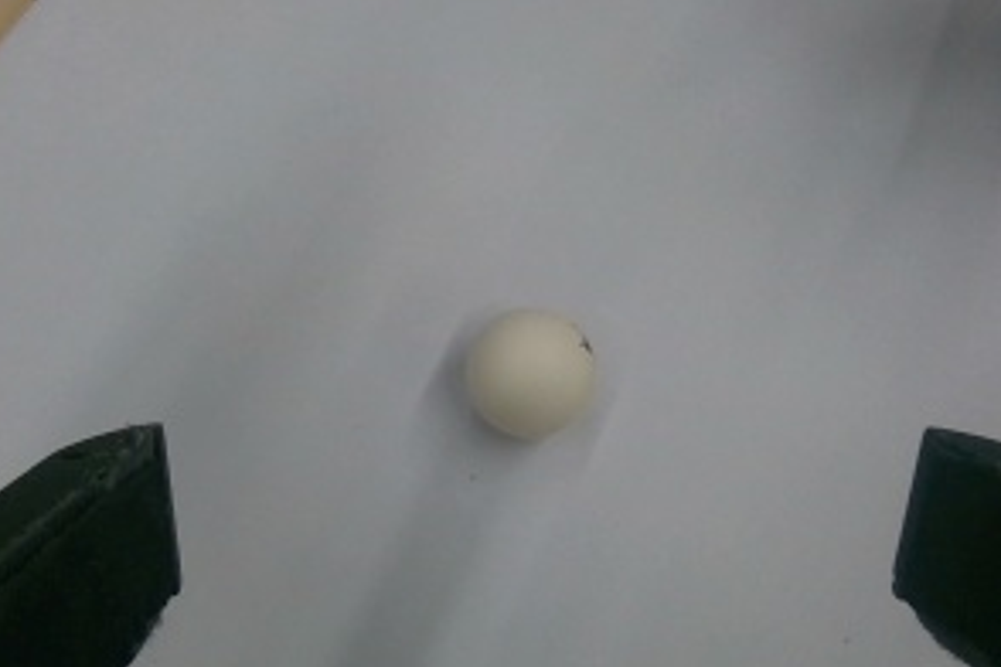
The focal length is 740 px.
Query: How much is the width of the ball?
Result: 0.043 m
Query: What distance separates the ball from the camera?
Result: 0.218 m
